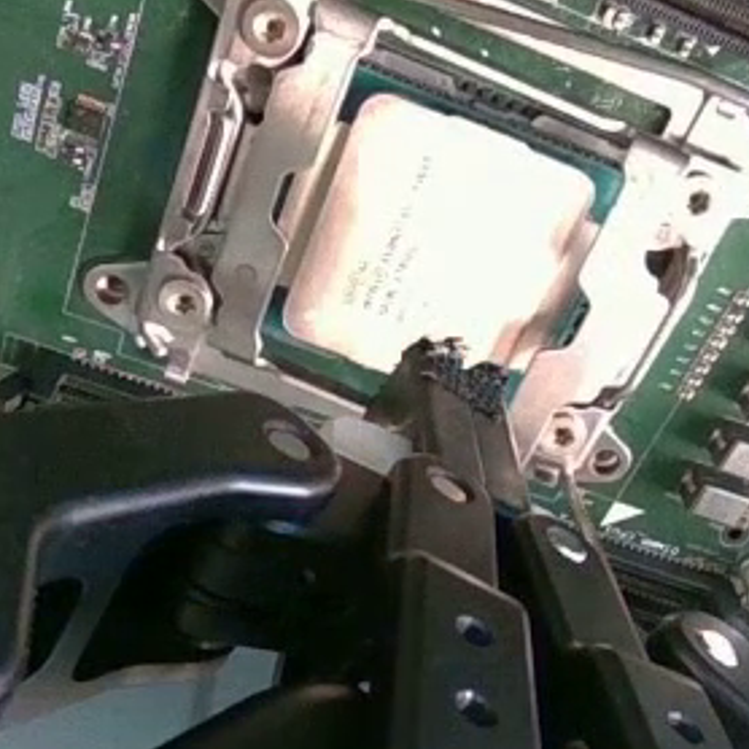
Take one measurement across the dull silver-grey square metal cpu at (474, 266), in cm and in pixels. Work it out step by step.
Physical size ≈ 4.1 cm
Edges: (321, 205), (559, 300)
Size in pixels = sqrt((559 - 321)^2 + (300 - 205)^2) = 256 px
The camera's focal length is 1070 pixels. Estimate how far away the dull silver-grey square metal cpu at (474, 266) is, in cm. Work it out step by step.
Depth = focal length * physical size / size in pixels = 1070 * 4.1 / 256 = 17.1 cm
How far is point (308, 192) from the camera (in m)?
0.17
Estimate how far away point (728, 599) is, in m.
0.21
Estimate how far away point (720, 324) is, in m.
0.18
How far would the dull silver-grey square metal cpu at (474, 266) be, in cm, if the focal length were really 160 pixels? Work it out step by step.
Depth = focal length * physical size / size in pixels = 160 * 4.1 / 256 = 2.6 cm
